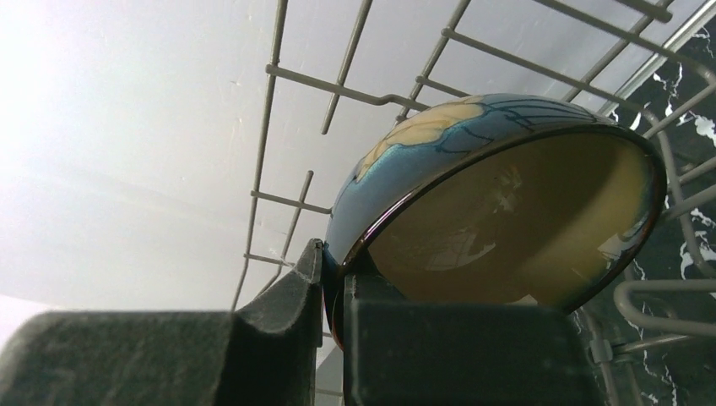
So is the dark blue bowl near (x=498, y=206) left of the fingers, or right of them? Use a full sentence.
To center on the dark blue bowl, the arm must translate right.
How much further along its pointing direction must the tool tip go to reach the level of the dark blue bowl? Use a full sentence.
Looking down the gripper's axis, the fingertips are behind the dark blue bowl by 0.025 m.
